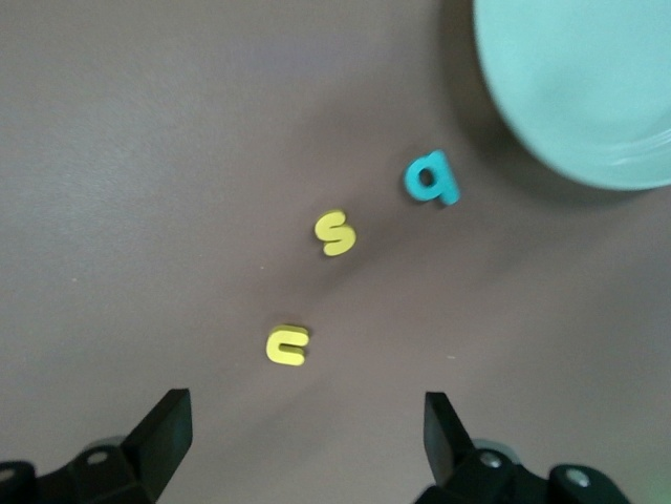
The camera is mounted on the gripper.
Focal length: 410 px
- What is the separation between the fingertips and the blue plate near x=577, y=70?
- My estimate: 22.0 centimeters.
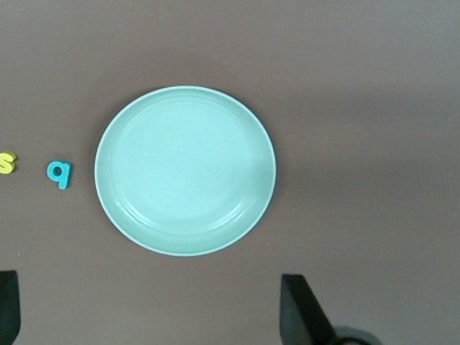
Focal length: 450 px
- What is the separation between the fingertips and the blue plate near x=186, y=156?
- My estimate: 34.5 centimeters.
